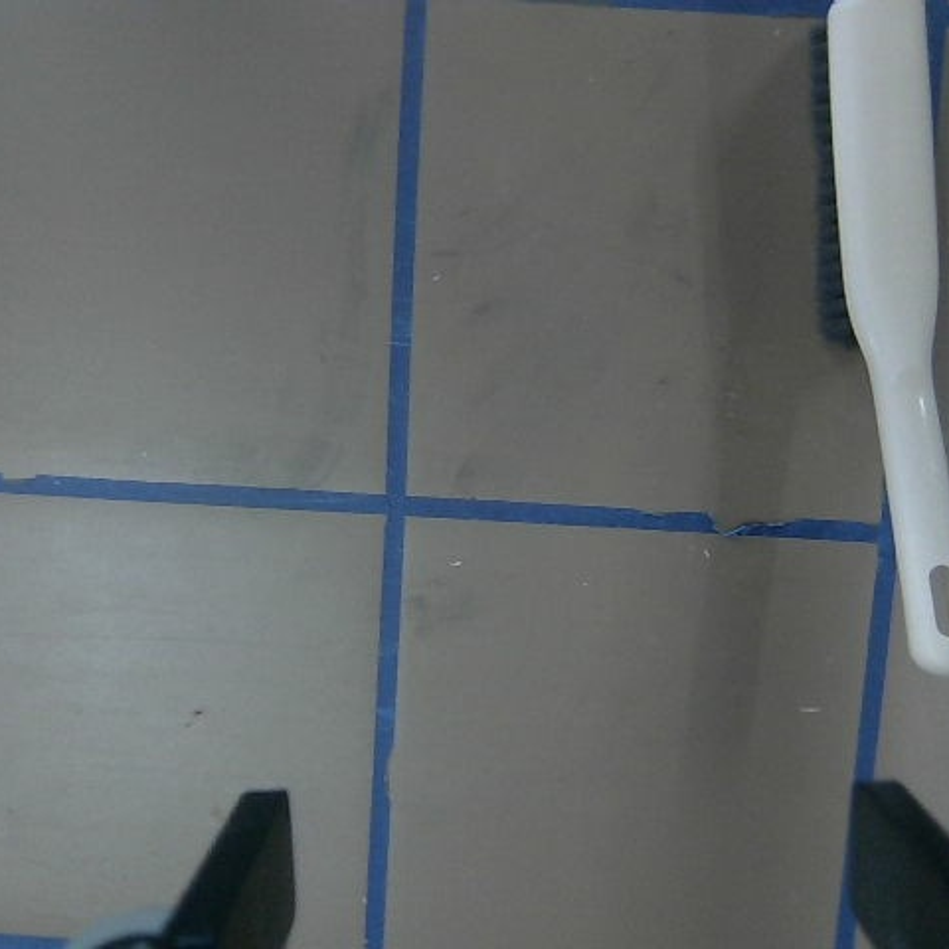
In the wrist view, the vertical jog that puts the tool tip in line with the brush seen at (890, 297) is 11.1 centimetres up.
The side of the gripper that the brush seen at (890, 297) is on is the right.
